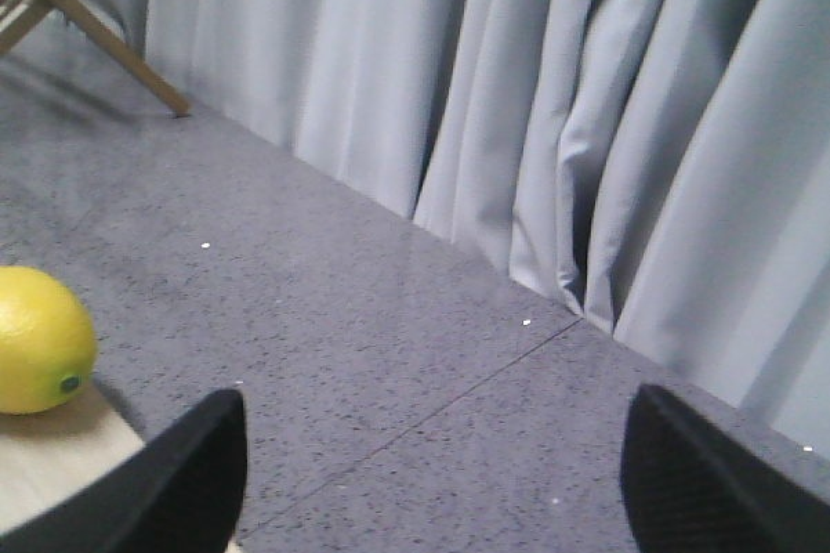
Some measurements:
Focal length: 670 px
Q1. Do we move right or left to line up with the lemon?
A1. left

